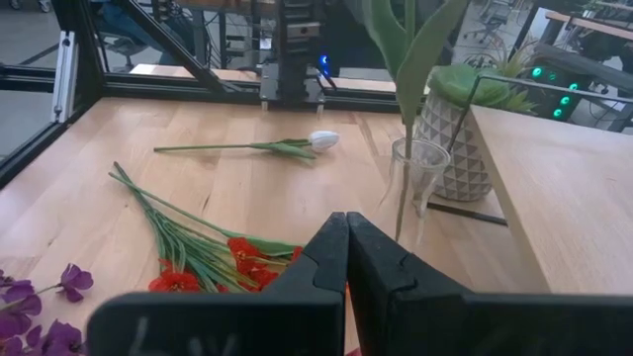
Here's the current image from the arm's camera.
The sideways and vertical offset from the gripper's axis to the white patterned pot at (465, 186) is 19 centimetres right and 11 centimetres down.
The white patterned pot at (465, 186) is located 37 centimetres from the end effector's fingertips.
